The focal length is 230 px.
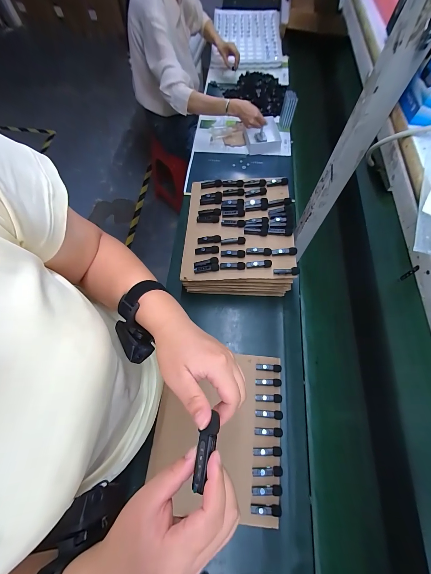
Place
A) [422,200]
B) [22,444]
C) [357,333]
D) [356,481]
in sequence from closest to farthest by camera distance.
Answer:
[22,444], [422,200], [356,481], [357,333]

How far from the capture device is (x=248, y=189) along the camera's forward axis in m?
0.71

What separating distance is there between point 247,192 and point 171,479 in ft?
2.25

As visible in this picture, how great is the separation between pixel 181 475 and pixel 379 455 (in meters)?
0.67

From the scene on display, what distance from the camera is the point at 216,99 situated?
86.7 cm

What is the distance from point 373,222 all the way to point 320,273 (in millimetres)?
358

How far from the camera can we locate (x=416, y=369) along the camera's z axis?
605mm

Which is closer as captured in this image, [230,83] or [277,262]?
[277,262]

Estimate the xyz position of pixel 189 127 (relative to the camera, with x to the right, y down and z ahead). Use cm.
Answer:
(-12.2, -78.6, 119.5)

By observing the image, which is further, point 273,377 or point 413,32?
point 273,377

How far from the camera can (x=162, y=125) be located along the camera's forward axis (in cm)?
124.7

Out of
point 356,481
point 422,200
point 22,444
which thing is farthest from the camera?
point 356,481

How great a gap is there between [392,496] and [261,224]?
2.435 ft

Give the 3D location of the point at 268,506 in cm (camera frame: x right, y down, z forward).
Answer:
(11.4, 47.0, 48.1)

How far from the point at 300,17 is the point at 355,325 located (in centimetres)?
142.6

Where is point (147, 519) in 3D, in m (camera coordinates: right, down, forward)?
(-0.054, 0.189, 0.187)

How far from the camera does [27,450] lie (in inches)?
7.14

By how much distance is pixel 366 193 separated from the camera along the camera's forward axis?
2.674ft

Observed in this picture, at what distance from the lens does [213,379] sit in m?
0.23

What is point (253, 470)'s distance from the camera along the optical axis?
51.2 centimetres

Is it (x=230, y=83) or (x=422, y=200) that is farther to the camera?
(x=230, y=83)

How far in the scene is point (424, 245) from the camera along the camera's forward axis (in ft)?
0.76

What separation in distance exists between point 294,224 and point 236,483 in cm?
64.2
